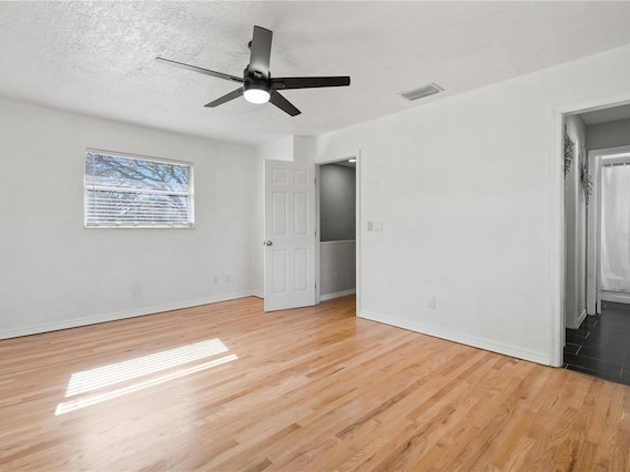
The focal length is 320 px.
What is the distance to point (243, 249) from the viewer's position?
5.58 m

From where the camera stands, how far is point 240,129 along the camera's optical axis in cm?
455

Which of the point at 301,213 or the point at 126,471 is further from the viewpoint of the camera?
the point at 301,213

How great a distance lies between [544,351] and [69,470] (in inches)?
138

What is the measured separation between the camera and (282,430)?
1905 mm

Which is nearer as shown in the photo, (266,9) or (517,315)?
(266,9)

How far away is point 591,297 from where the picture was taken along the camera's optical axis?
454 cm

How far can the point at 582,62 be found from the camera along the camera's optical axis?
2.69 m

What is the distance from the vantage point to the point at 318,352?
308 cm

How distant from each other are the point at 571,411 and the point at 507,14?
8.62ft

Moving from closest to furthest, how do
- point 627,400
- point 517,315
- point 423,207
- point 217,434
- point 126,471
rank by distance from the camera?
point 126,471, point 217,434, point 627,400, point 517,315, point 423,207

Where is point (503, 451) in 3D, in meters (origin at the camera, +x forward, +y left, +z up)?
(1.77, -1.02, -1.17)

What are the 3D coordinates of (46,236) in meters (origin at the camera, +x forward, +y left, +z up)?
(3.71, 3.19, -0.01)

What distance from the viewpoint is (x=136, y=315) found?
172 inches

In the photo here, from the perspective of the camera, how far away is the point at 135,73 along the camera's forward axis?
2.84m

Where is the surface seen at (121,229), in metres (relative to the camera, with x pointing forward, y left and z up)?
(4.27, 2.63, 0.08)

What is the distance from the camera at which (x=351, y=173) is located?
636cm

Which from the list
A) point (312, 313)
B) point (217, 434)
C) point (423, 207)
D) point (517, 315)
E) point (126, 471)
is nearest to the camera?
point (126, 471)

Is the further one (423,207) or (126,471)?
(423,207)

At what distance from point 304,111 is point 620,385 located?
3830 millimetres

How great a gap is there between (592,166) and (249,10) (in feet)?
16.1

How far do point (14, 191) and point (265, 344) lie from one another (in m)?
3.30

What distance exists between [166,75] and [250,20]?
1215 mm
